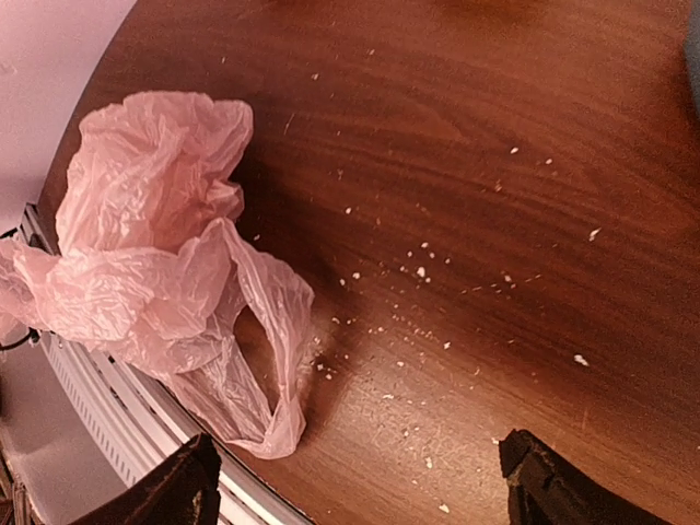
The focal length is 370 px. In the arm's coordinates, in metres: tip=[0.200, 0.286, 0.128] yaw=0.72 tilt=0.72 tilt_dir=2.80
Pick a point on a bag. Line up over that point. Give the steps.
Bag: pixel (154, 278)
Spot straight below the gripper: (442, 393)
Offset right in the picture ≈ -0.106 m
Offset up in the picture ≈ 0.060 m
Picture right, in the arm's axes = (cos(yaw), sin(yaw)) = (cos(0.72), sin(0.72)) = (0.752, 0.659)
Picture up, in the arm's axes = (-sin(yaw), cos(yaw)) = (-0.659, 0.752)
Move = offset right * picture right + offset up * picture up = -0.106 * (0.752, 0.659) + 0.060 * (-0.659, 0.752) = (-0.119, -0.025) m
Target = tip + move = (0.200, 0.286) + (-0.119, -0.025) = (0.081, 0.261) m
Length of the move = sqrt((-0.119)^2 + (-0.025)^2) = 0.122 m
Lined up before moving (within 0.02 m)? 0.122 >= 0.02, so no
